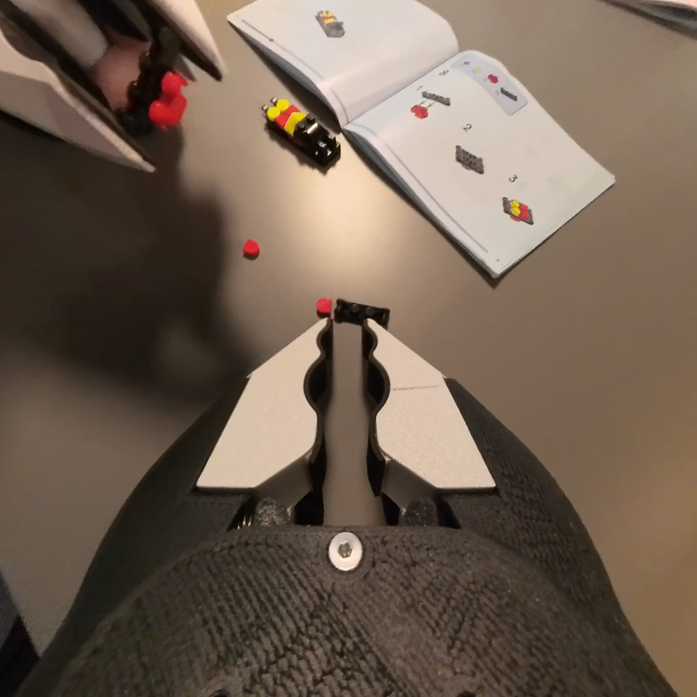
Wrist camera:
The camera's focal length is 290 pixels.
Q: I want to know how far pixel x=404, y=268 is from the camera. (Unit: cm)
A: About 16 cm.
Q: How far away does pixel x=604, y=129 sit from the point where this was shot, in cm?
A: About 19 cm.
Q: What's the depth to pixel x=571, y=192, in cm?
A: About 17 cm.
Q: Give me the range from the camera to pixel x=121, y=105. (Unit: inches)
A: About 6 in.
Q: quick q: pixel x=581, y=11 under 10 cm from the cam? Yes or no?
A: No.
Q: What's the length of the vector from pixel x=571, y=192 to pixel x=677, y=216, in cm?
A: About 6 cm.
